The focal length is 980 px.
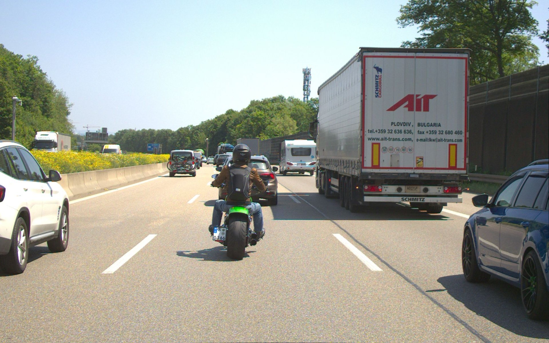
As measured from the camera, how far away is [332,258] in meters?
14.5

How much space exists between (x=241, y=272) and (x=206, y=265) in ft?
2.85

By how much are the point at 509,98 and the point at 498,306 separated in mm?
35702

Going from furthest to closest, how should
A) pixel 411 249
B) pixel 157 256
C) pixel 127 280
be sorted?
pixel 411 249 → pixel 157 256 → pixel 127 280

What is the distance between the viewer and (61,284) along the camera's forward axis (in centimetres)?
1140

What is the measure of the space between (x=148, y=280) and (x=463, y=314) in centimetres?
401

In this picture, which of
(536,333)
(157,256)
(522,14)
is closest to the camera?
(536,333)

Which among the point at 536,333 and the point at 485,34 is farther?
the point at 485,34

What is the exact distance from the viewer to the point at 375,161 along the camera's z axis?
73.7 ft

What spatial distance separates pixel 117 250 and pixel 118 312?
613 cm

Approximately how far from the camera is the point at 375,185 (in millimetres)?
24547

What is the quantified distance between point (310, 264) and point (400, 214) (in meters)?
12.1

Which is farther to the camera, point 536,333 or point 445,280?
point 445,280

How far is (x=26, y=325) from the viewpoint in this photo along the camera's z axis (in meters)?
8.74

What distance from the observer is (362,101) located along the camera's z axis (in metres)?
24.9

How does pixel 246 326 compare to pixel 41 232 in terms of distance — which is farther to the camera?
pixel 41 232

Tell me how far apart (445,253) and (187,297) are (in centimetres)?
621

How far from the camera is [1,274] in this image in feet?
36.2

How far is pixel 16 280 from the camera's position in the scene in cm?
1158

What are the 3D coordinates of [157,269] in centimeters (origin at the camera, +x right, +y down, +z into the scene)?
(-149, 131, 1272)

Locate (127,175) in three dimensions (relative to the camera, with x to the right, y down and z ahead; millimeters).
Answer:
(-7241, 356, 48919)

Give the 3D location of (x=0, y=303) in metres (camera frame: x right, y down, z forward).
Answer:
(-2.76, 1.36, 9.94)

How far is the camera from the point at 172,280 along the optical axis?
11.8 meters
